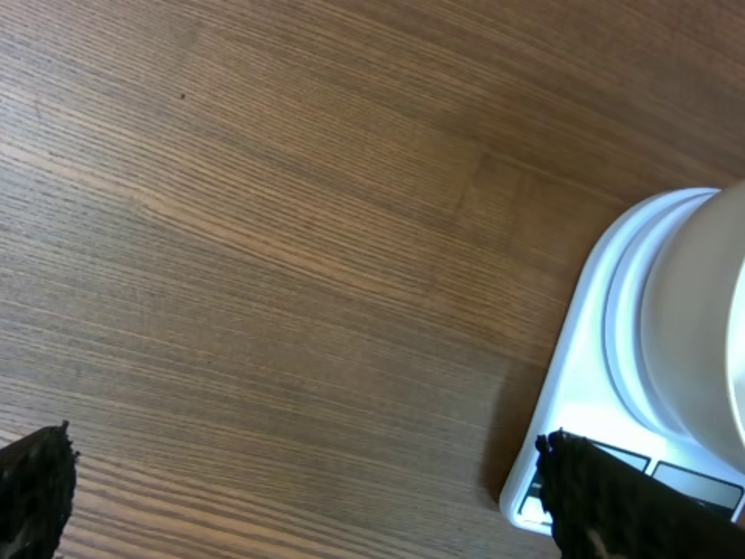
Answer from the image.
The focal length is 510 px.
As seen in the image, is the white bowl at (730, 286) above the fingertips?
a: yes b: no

a

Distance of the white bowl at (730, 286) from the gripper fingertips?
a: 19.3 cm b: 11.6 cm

a

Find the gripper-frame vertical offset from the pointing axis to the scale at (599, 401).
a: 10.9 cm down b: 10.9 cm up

a

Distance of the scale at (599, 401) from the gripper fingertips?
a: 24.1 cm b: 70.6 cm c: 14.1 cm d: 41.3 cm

a

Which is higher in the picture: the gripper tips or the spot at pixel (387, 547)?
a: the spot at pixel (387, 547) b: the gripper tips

b

